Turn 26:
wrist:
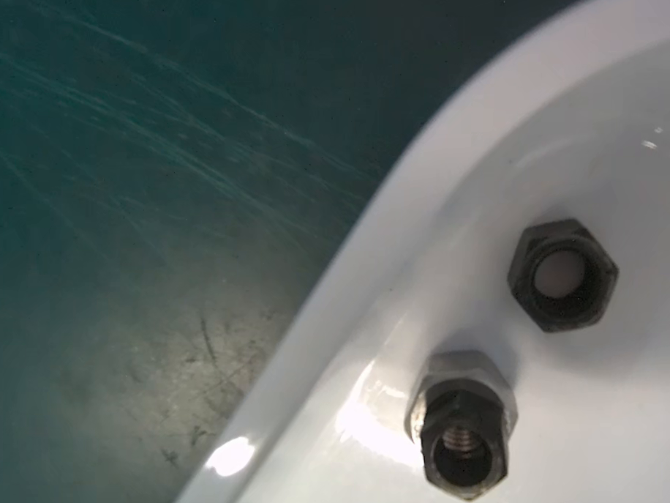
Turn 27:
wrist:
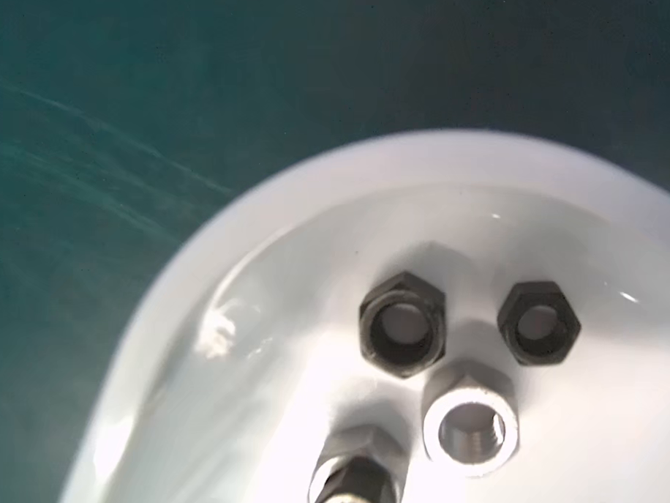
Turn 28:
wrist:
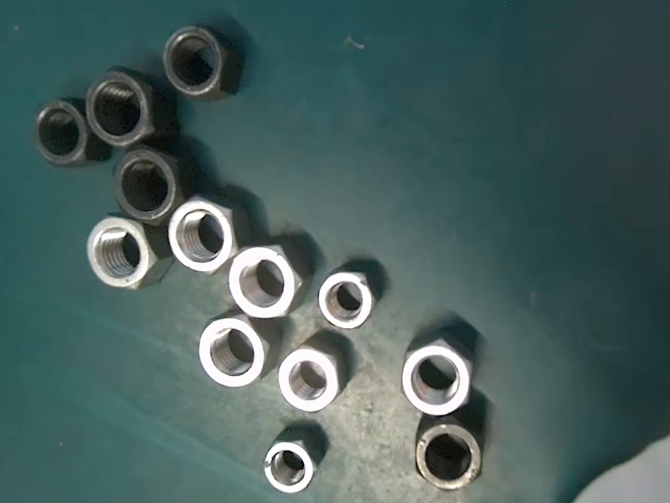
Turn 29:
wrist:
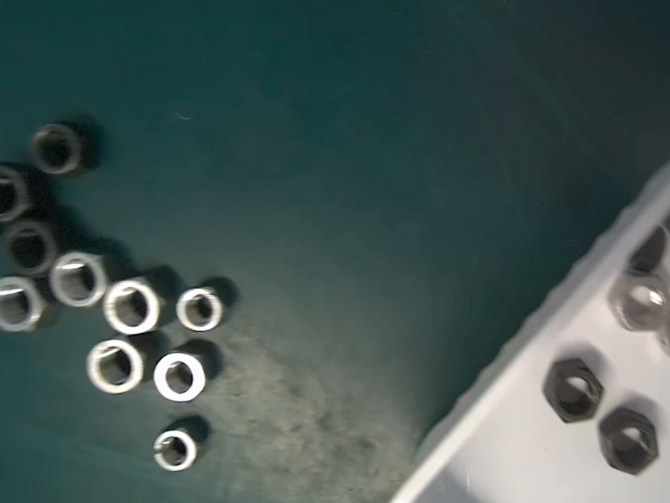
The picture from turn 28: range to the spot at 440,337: 16.7 cm
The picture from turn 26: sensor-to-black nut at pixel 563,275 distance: 10.3 cm
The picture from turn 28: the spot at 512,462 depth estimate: 16.6 cm
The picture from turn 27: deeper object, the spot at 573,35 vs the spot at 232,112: the spot at 232,112
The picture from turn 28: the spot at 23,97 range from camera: 21.0 cm
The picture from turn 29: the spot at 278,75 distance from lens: 23.7 cm
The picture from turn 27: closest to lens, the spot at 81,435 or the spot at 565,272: the spot at 565,272
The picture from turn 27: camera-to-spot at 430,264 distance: 12.0 cm
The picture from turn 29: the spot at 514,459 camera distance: 21.5 cm
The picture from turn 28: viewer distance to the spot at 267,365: 18.2 cm
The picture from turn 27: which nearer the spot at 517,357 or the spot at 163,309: the spot at 163,309
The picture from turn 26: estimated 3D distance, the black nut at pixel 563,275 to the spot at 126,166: 10.2 cm
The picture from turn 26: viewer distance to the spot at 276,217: 12.1 cm
